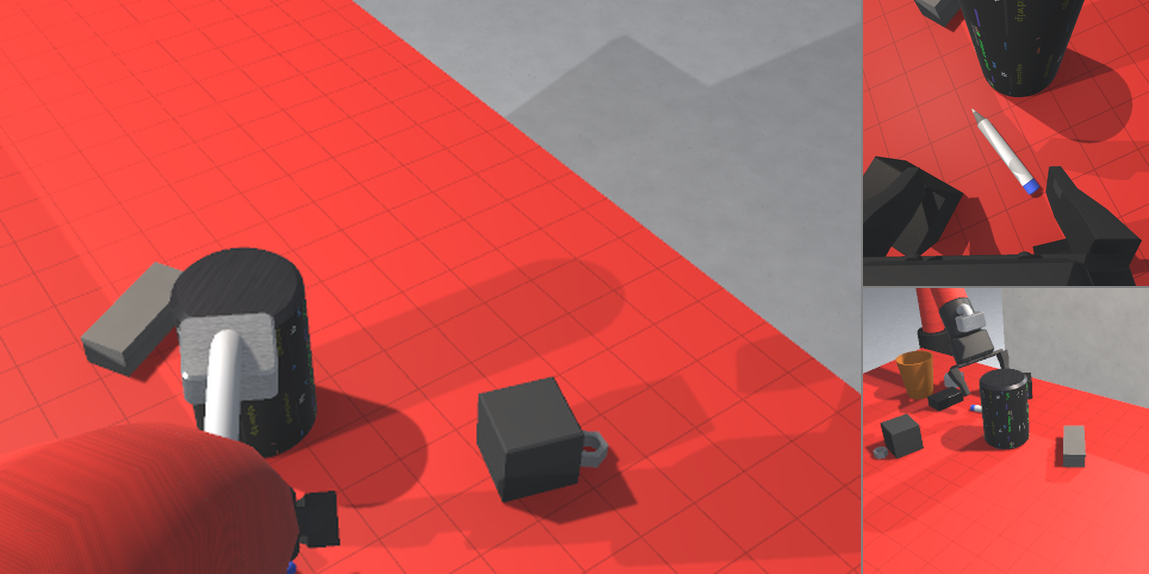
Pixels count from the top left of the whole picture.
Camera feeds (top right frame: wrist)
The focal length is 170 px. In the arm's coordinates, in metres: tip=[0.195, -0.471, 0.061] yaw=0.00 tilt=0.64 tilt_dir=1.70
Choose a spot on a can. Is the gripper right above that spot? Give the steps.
Can: at (1020, 40)
Where the gripper would land, going straight down: (994, 179)
Error right in the image ≈ 0.024 m
Error up in the image ≈ 0.074 m
Image right, in the arm's axes = (cos(yaw), sin(yaw)) = (cos(0.00), sin(0.00)) = (1.000, 0.000)
Image up, in the arm's axes = (-sin(yaw), cos(yaw)) = (0.000, 1.000)
Move = error right * image right + error up * image up = 0.024 * (1.000, 0.000) + 0.074 * (0.000, 1.000) = (0.024, 0.074) m
Goal = tip + move = (0.195, -0.471) + (0.024, 0.074) = (0.219, -0.397) m
Distance to move = sqrt(0.024^2 + 0.074^2) = 0.078 m
Lined up (within 0.02 m)? 0.078 >= 0.02, so no
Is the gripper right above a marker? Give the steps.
Marker: at (1006, 154)
Where the gripper would land, going straight down: (994, 179)
Error right in the image ≈ 0.012 m
Error up in the image ≈ 0.021 m
Image right, in the arm's axes = (cos(yaw), sin(yaw)) = (cos(0.00), sin(0.00)) = (1.000, 0.000)
Image up, in the arm's axes = (-sin(yaw), cos(yaw)) = (0.000, 1.000)
Move = error right * image right + error up * image up = 0.012 * (1.000, 0.000) + 0.021 * (0.000, 1.000) = (0.012, 0.021) m
Goal = tip + move = (0.195, -0.471) + (0.012, 0.021) = (0.207, -0.450) m
Distance to move = sqrt(0.012^2 + 0.021^2) = 0.024 m
Lined up (within 0.02 m)? 0.024 >= 0.02, so no
